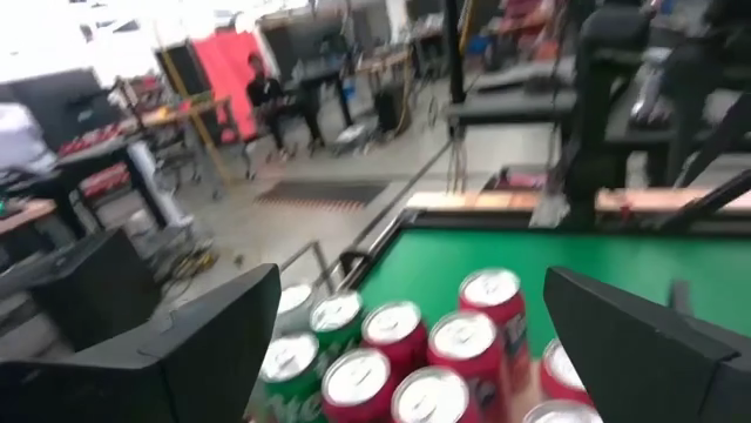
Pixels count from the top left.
Report fingertip-to-cans at pixel (399, 353) range. Use centimetres. Reply in plain English.
Answer:
The distance separating the cans at pixel (399, 353) from the fingertips is 25.1 centimetres.
